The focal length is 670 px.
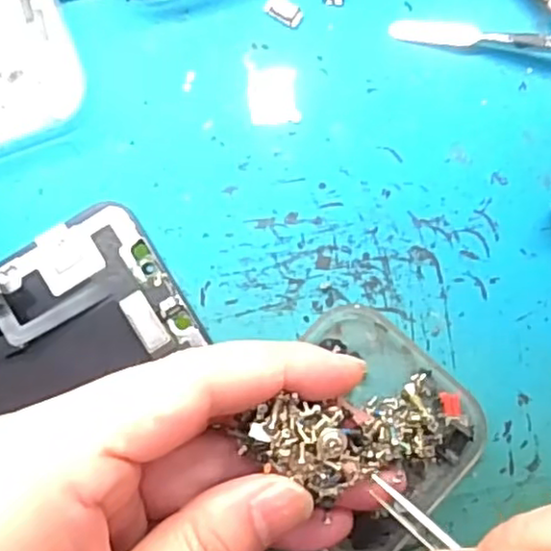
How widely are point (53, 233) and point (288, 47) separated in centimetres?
9.8

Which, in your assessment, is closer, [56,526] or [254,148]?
[56,526]

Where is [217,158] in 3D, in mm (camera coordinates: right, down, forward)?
(-18, -38, 225)

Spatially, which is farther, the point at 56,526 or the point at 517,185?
the point at 517,185

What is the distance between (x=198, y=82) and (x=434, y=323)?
11.1 cm

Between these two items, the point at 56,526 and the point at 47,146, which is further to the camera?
the point at 47,146

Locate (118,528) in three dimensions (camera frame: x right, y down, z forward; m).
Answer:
(-0.038, 0.062, 0.165)

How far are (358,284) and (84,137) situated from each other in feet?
0.337

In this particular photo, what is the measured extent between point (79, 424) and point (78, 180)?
0.351 ft

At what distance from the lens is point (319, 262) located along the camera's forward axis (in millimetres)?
217

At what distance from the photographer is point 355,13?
0.744ft

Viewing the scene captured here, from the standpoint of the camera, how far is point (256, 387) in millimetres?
162

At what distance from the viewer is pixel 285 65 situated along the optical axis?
0.741 ft

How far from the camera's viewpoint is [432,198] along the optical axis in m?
0.215

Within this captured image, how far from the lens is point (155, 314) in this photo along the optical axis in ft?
0.703

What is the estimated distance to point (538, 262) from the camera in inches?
8.21

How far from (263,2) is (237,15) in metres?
0.010

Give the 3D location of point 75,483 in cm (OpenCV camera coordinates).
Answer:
(-3.9, 4.2, 13.6)

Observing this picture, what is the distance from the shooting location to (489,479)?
201 mm

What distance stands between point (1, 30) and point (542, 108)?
18.0 cm

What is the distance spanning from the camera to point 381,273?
0.702ft
